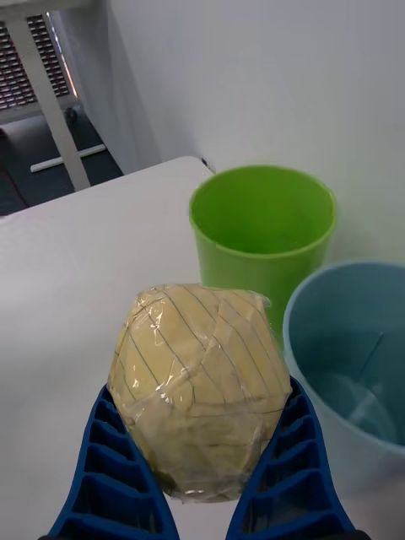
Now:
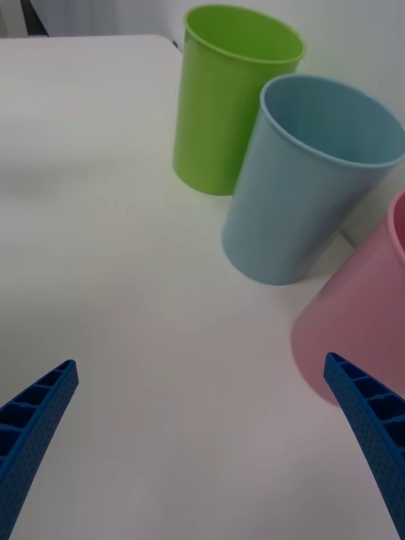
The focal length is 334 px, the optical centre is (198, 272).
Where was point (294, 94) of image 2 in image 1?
[333, 284]
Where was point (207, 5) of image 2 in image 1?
[215, 178]
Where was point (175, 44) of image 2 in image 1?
[204, 161]
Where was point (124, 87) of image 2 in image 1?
[155, 229]
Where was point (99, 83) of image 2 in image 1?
[131, 231]
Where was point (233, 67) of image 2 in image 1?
[250, 265]
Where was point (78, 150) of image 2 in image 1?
[111, 323]
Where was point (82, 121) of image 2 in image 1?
[115, 283]
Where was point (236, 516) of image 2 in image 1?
out of view
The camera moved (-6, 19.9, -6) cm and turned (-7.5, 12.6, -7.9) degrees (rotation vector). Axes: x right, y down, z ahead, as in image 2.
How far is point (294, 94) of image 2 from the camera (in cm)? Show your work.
In image 1: (333, 284)
Lens distortion: small
Without the rotation = (333, 284) rotated by (7.5, -12.6, 7.9) degrees = (254, 253)
Parallax in y = 253 − 94 = 159 px
Pixels from centre = 253 − 272 = -19 px
Depth = (focal length × move down − pixels from centre × move ahead) / parallax = (334 × 19.9 − (-19) × (-6)) / 159 = (6646.6 − 114) / 159 = 6532.6 / 159 = 41.1 cm
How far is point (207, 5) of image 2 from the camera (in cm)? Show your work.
In image 1: (215, 178)
Lens distortion: too large to triangulate
Depth by eye ≈ 45.5 cm
